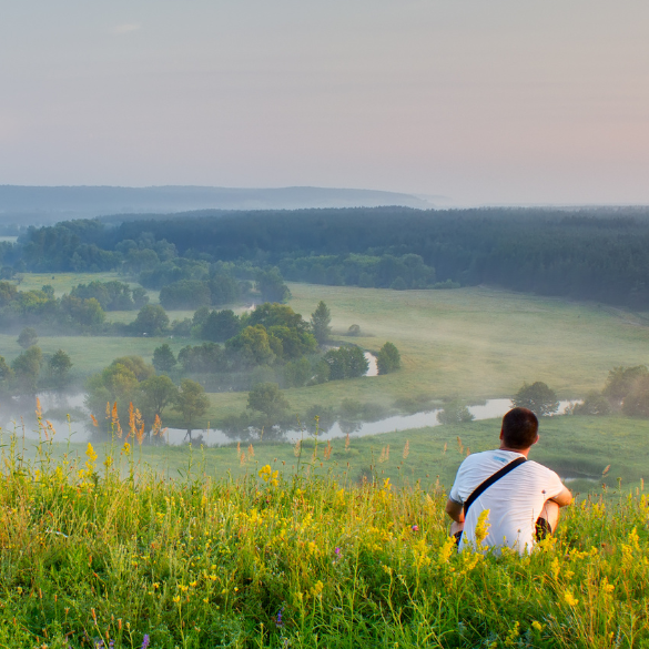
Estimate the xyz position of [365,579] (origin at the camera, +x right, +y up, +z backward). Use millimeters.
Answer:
(223, -1385, -3653)

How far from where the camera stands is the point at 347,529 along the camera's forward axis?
394 centimetres

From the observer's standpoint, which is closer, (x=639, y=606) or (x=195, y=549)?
(x=639, y=606)

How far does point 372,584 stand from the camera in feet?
11.8

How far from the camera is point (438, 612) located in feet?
10.3

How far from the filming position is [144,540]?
403 cm

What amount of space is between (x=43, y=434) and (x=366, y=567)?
3.45 metres

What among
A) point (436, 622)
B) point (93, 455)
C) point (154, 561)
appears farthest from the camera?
point (93, 455)

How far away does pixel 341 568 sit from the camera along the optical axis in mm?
3608

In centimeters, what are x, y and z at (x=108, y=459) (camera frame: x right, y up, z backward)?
(-165, -105, -531)

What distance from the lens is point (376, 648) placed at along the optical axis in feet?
10.1

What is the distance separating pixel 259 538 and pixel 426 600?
1.13 meters

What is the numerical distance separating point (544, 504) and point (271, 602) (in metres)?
1.76

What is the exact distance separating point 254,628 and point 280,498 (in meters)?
1.93

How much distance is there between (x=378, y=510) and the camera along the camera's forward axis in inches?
197

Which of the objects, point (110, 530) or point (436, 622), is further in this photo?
point (110, 530)

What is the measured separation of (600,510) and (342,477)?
7.03 ft

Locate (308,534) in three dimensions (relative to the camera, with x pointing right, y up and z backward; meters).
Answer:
(-0.09, -1.22, -3.94)

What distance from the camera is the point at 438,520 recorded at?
15.9ft

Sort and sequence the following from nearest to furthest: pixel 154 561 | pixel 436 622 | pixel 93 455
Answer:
pixel 436 622, pixel 154 561, pixel 93 455

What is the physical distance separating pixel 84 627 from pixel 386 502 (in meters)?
2.55

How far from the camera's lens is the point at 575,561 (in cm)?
362
